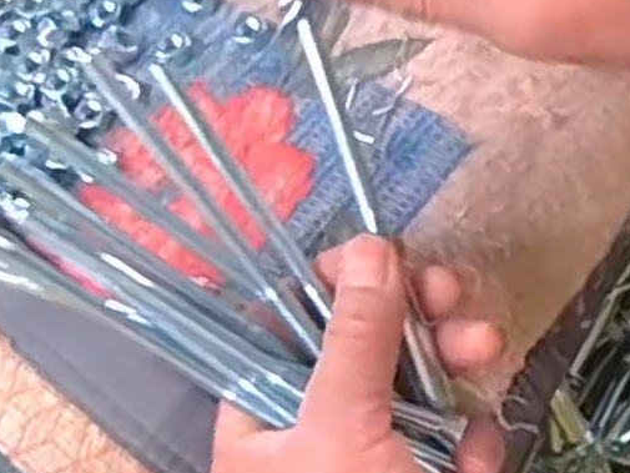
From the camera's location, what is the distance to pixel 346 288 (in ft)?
0.899

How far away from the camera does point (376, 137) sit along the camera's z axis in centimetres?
35.2

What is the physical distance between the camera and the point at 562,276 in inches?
14.85

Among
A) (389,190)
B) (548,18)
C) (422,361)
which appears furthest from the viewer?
(389,190)

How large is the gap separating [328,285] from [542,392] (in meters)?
0.141

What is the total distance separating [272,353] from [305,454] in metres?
0.038

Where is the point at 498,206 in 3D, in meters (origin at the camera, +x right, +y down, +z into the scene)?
(0.065, -0.011, 0.345)

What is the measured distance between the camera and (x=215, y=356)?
27.2 cm

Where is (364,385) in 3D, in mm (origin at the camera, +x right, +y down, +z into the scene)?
(13, 38, 254)

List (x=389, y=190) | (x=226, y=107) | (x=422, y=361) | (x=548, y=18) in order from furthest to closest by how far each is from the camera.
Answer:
(x=226, y=107) → (x=389, y=190) → (x=422, y=361) → (x=548, y=18)

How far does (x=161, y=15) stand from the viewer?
1.323 feet

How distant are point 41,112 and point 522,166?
0.601 ft

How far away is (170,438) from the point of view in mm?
309

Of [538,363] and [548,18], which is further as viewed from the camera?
[538,363]

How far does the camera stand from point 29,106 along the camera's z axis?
1.270ft

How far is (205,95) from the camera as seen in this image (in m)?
0.379

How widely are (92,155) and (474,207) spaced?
5.71 inches

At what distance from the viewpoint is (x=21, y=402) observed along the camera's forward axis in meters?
0.325

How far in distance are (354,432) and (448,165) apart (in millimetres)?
127

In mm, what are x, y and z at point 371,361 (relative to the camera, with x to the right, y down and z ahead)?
(15, 33, 257)

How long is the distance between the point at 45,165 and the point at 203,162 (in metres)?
0.059

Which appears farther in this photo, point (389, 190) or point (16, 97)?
point (16, 97)

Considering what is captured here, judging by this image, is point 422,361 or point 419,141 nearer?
point 422,361
